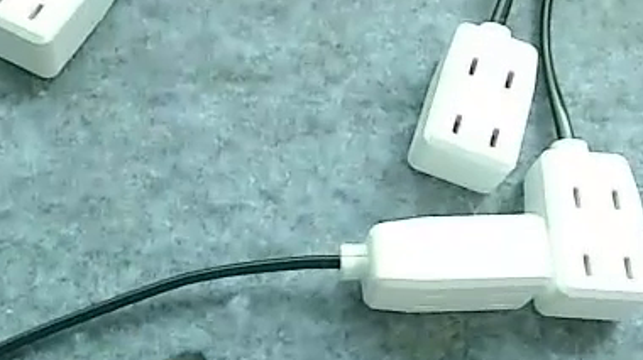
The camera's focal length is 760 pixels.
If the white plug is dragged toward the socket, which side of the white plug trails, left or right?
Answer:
Left
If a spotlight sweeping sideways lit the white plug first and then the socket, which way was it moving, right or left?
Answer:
Right
